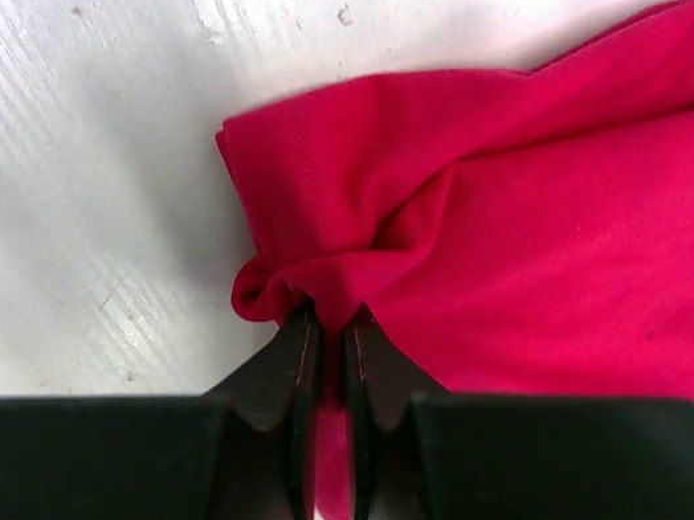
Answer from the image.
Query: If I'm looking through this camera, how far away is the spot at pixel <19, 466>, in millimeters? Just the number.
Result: 31
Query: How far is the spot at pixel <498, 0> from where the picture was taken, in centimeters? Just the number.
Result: 12.8
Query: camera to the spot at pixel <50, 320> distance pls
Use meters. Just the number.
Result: 0.126
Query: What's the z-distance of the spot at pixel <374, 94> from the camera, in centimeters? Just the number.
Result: 12.5
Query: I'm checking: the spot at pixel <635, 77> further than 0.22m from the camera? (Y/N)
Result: N
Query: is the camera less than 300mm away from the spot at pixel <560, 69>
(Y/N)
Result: Y
